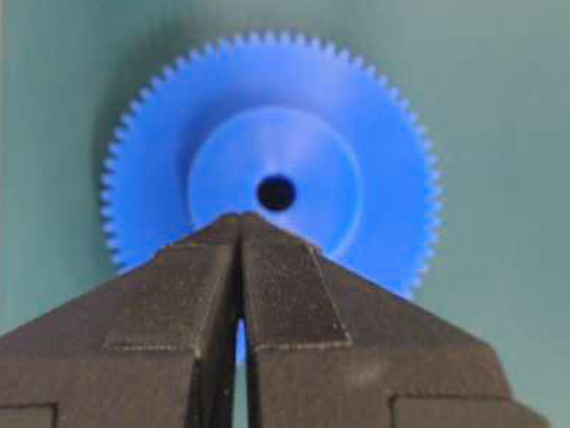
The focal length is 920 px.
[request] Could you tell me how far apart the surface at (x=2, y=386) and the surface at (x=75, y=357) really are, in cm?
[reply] 0.8 cm.
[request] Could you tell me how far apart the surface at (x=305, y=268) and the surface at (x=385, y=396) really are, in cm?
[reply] 3.9 cm.
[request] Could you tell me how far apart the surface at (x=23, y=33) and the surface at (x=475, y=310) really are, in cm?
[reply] 17.0 cm.
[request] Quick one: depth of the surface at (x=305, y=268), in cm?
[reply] 12.7 cm.
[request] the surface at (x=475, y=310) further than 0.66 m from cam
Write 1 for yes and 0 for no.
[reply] 0
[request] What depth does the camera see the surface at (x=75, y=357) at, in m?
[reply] 0.096 m.
